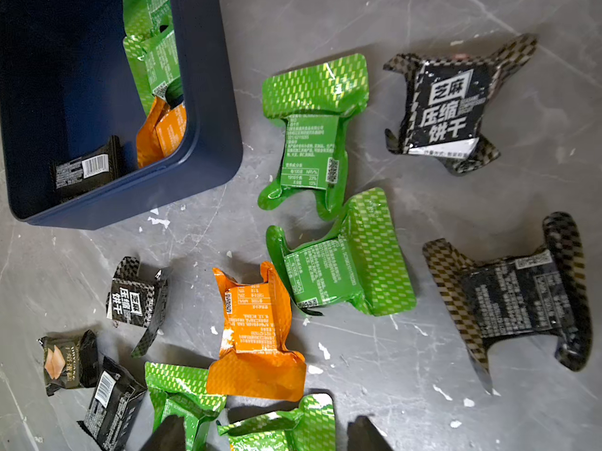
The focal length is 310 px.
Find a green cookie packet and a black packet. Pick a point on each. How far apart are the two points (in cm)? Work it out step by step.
Green cookie packet: pixel (280, 442), depth ≈ 19.7 cm
Black packet: pixel (106, 423), depth ≈ 26.1 cm
Offset in the image plane ≈ 14.2 cm
Depth offset = 26.1 - 19.7 = 6.4 cm
Total distance = √(offset in the image plane² + depth offset²) = √(14.2² + 6.4²) = 15.6 cm
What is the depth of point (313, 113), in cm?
19.9
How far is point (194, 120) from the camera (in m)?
0.183
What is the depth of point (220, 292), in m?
0.238
